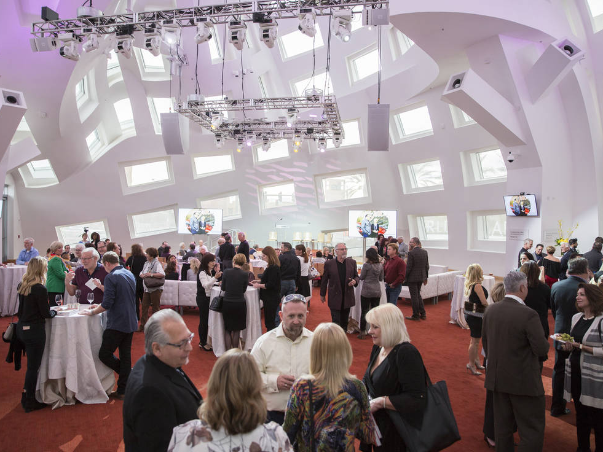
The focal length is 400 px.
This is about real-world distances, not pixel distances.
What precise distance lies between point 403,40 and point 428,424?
13.1 meters

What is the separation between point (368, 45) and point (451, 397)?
11.9m

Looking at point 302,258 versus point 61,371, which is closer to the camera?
point 61,371

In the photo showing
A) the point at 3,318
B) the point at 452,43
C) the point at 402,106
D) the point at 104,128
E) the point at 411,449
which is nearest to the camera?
the point at 411,449

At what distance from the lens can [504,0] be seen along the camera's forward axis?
7762mm

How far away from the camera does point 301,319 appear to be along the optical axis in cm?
227

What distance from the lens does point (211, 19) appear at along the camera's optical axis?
6.49 m

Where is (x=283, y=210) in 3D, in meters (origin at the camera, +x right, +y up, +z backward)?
(-0.73, 0.64, -16.40)

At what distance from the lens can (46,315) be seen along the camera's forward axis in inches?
142

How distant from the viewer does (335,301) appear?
18.3 feet

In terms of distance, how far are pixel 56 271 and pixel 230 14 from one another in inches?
176

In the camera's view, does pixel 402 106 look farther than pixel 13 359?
Yes

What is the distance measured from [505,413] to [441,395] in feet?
2.99

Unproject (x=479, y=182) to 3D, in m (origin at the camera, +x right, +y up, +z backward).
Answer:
(5.52, 1.36, -12.56)

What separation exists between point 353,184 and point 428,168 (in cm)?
300

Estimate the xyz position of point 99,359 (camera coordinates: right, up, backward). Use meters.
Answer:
(-1.99, -1.31, -3.97)

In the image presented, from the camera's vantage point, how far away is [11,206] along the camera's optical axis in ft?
46.0

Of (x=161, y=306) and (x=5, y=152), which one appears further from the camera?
(x=5, y=152)

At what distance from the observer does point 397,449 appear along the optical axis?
211 cm

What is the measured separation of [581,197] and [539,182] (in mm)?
1099

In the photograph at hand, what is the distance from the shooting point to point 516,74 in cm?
881

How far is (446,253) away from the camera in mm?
13316

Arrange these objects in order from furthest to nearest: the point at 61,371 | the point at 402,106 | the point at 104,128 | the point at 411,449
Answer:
the point at 104,128 > the point at 402,106 > the point at 61,371 > the point at 411,449
